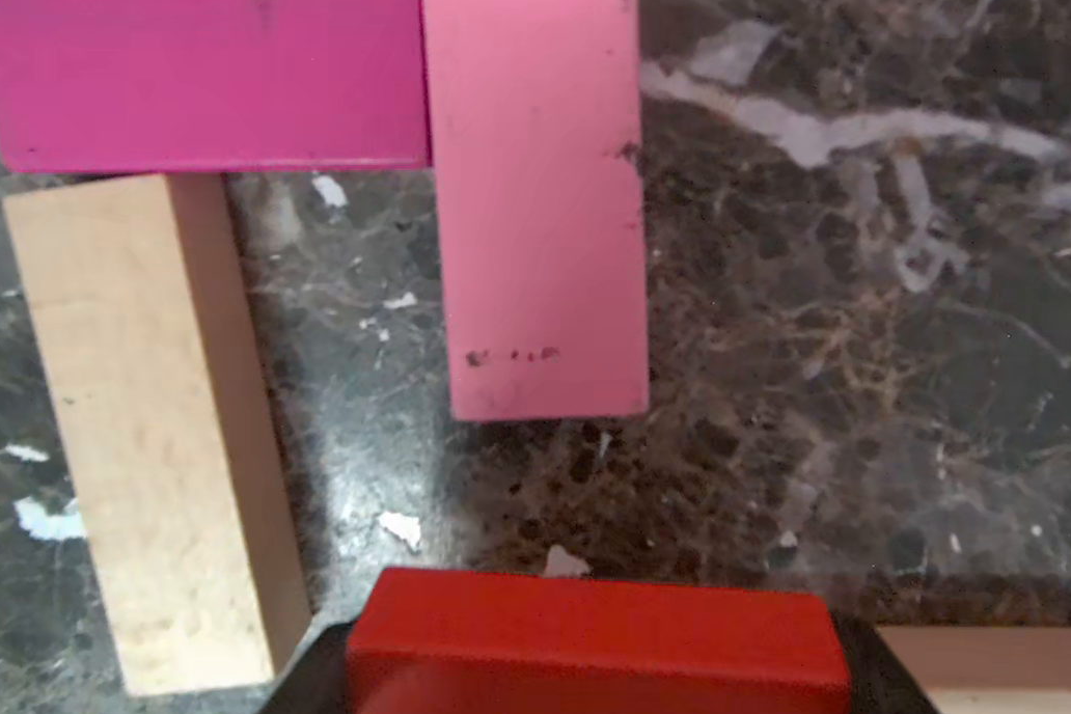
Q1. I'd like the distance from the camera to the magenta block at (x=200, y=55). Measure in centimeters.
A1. 9.4 cm

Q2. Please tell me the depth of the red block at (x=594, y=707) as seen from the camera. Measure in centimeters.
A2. 8.0 cm

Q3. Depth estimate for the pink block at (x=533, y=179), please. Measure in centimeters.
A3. 9.6 cm

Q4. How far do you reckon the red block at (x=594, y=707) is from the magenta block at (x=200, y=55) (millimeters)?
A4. 92 mm

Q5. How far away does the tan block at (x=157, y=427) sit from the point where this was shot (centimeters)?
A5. 10.3 cm

